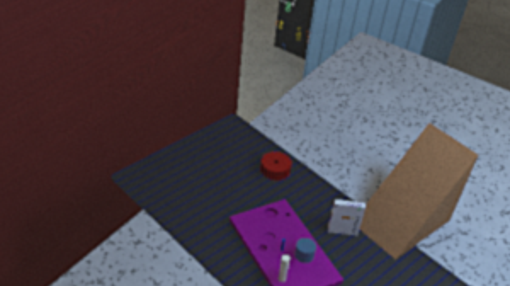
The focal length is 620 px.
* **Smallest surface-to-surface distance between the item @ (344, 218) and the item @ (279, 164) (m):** 0.113
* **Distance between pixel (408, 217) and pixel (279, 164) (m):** 0.213
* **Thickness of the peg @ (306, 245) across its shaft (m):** 0.026
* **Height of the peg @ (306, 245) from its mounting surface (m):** 0.021
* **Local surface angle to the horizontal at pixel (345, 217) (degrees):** 90
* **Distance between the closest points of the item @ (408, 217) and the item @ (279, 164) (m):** 0.127
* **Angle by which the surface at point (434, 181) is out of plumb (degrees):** 43
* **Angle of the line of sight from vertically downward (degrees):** 50
